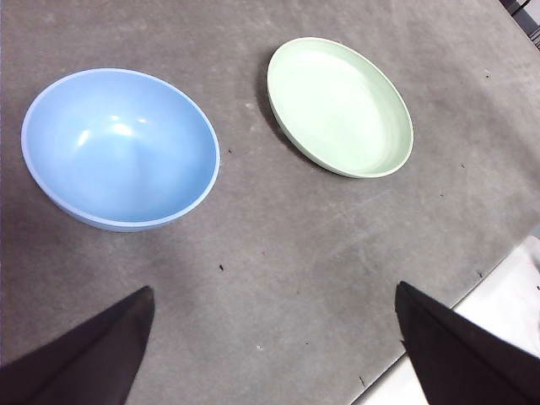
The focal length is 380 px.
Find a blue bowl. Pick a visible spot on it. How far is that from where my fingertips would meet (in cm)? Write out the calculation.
Where the fingertips would meet: pixel (279, 295), depth ≈ 12.3 cm
Blue bowl: pixel (121, 148), depth ≈ 32.8 cm
Forward = object depth − fingertip depth = 32.8 − 12.3 = 20.5 cm
Right of the fingertips ≈ -13.3 cm
Down from the fingertips ≈ -7.7 cm
Straight-line distance = √(forward² + right² + down²) = √(20.5² + (-13.3)² + (-7.7)²) = 25.6 cm
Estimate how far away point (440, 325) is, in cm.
9.2
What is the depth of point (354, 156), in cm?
45.5
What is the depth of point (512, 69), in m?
0.763
